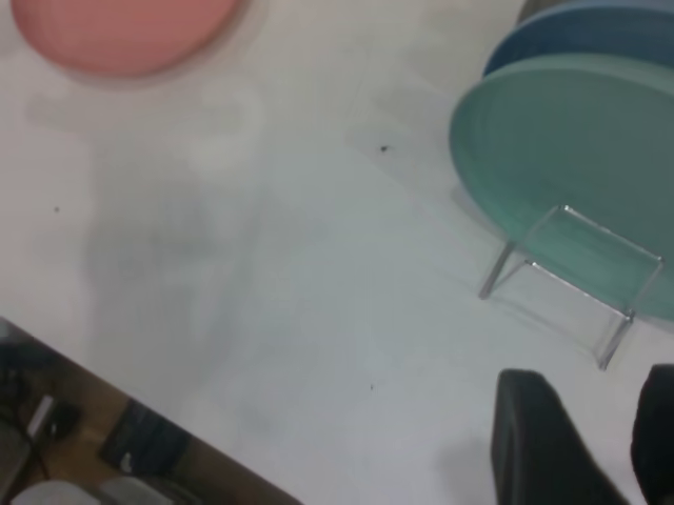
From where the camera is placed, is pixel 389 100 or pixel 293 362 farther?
pixel 389 100

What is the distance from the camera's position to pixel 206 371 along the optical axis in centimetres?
44.4

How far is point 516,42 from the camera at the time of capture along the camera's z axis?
1.051 feet

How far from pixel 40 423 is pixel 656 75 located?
1447 mm

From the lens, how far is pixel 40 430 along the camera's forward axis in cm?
139.8

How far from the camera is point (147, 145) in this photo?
50.8 cm

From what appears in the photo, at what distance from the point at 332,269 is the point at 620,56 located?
0.234 metres

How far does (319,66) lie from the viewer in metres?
0.508

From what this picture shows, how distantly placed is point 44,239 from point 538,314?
14.41 inches

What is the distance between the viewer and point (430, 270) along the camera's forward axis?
1.453 ft

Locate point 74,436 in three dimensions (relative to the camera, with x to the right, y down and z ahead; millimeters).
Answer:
(-553, 384, 1390)

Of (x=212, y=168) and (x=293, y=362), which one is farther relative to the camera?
(x=212, y=168)

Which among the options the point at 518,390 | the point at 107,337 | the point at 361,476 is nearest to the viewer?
the point at 518,390

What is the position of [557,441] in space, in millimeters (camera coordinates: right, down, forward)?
(34, 28, 97)

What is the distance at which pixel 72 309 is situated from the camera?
0.473m

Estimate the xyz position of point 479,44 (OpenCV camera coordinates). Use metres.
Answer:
(0.113, -0.163, 0.493)

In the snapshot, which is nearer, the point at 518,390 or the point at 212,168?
the point at 518,390

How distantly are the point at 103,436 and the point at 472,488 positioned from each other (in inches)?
45.59

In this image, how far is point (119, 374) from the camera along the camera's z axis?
45.2 centimetres

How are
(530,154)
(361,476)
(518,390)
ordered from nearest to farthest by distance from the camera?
(518,390) < (530,154) < (361,476)

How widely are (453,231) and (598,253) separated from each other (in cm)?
9.5

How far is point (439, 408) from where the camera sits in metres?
0.413

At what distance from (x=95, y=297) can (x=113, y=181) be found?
0.093 meters
